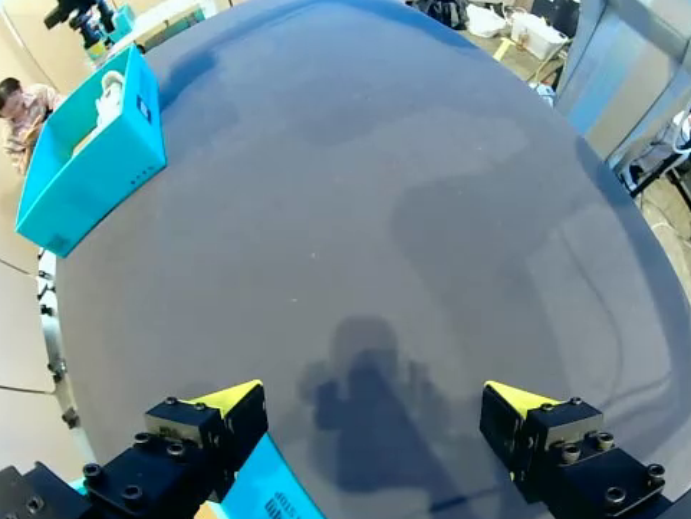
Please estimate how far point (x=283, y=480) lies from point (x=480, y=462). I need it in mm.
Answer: Straight line: 207 mm.
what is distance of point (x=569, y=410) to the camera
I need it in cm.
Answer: Estimated at 6.2 cm.
